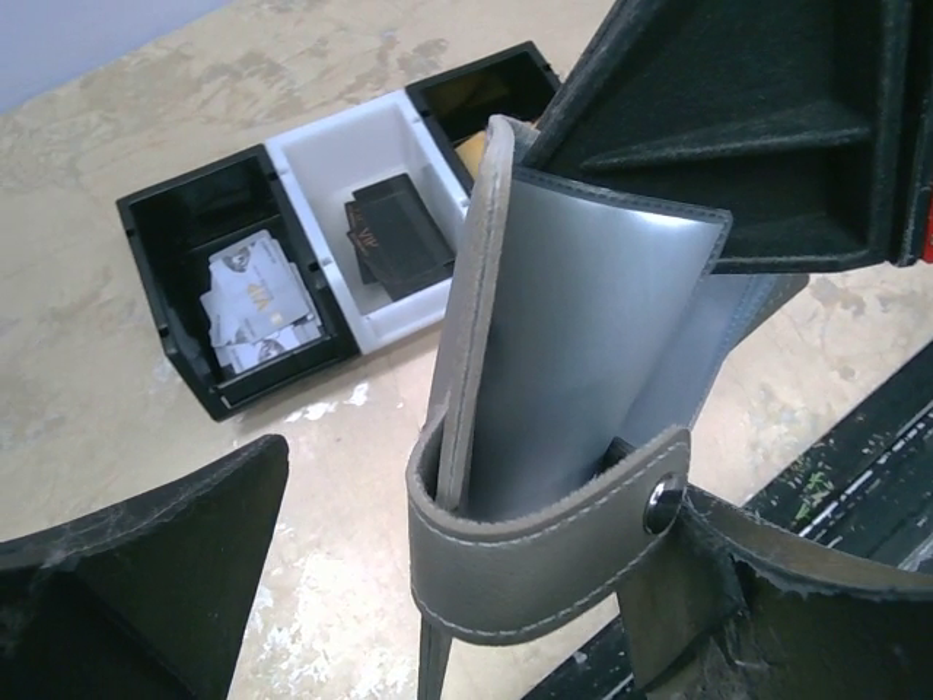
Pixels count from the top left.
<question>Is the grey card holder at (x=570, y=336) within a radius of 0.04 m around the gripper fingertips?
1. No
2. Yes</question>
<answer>1</answer>
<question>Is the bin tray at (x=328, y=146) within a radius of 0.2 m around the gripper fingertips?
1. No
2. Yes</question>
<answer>1</answer>
